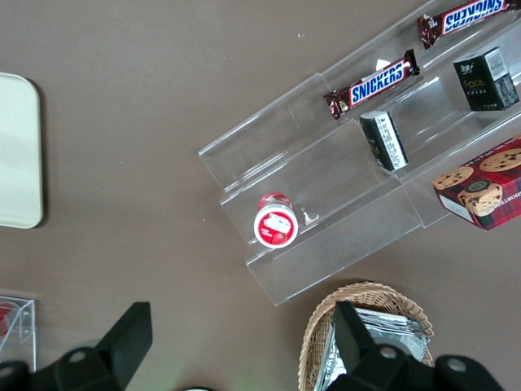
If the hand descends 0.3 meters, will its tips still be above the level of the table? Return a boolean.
true
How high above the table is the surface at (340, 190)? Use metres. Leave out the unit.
0.066
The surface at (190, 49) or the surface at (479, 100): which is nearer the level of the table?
surface at (190, 49)
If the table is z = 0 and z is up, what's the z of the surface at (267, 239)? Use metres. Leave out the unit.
0.173
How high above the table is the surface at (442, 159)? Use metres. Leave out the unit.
0.149
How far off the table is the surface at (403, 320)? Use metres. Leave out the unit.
0.074
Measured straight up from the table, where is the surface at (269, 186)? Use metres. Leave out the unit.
0.081
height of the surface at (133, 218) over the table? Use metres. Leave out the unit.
0.000
